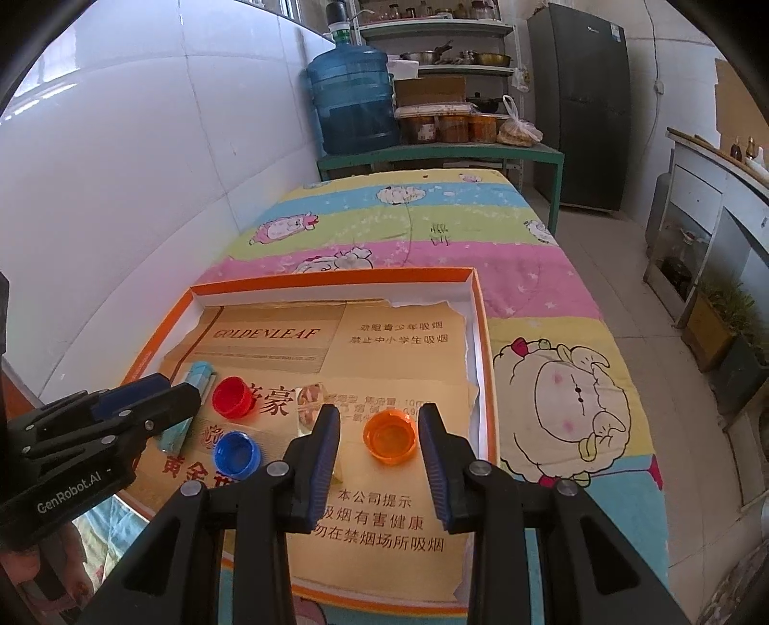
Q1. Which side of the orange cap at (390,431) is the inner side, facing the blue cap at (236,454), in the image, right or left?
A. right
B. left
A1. B

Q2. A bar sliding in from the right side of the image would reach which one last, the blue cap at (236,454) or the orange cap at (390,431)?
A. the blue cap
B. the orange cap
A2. A

